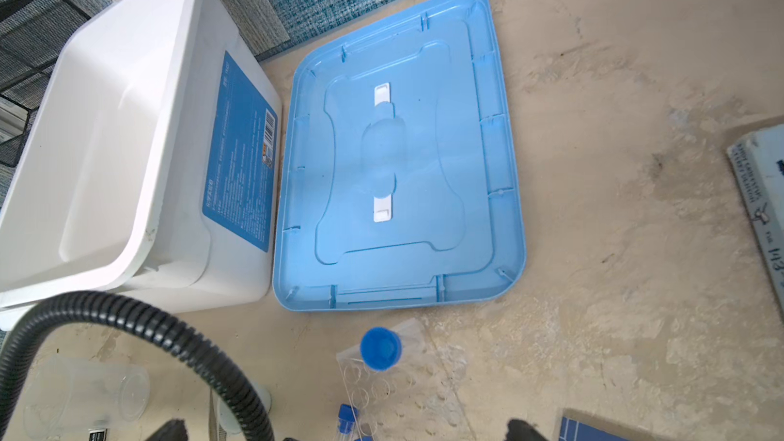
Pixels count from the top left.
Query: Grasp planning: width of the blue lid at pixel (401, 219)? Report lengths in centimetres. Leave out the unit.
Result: 25.3
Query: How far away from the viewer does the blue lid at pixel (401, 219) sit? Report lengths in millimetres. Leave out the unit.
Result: 325
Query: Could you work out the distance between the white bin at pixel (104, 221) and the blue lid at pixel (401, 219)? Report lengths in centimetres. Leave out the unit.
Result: 35.8
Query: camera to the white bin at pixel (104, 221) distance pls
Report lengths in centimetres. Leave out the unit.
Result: 40.0
